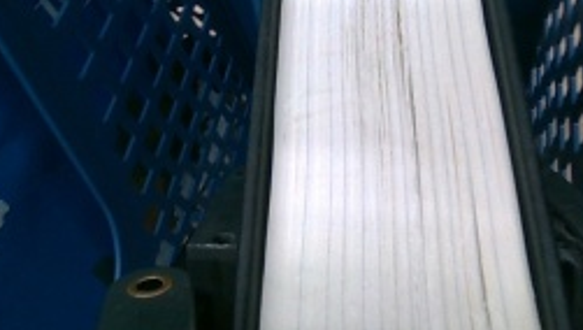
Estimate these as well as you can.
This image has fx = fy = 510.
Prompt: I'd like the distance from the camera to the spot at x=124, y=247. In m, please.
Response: about 0.208 metres

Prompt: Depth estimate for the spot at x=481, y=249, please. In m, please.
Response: about 0.069 metres

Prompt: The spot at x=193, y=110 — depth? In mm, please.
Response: about 258 millimetres

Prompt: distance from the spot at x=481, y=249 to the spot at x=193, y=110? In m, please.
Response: about 0.207 metres

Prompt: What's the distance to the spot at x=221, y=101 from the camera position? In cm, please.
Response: about 28.8 centimetres

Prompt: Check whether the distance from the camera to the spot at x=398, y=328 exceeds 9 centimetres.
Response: no

